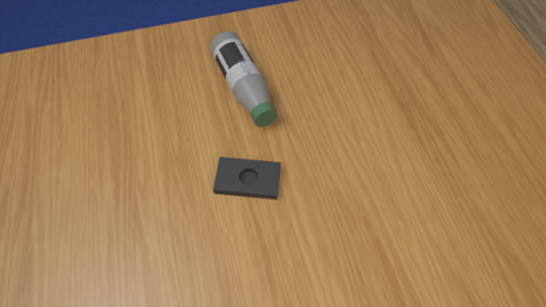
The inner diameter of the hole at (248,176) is 2.1cm.
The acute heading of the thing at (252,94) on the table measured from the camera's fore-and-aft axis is 24 deg.
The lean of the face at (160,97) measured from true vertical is 90 deg.
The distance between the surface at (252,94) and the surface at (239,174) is 9.8cm.
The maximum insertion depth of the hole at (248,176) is 0.8cm.
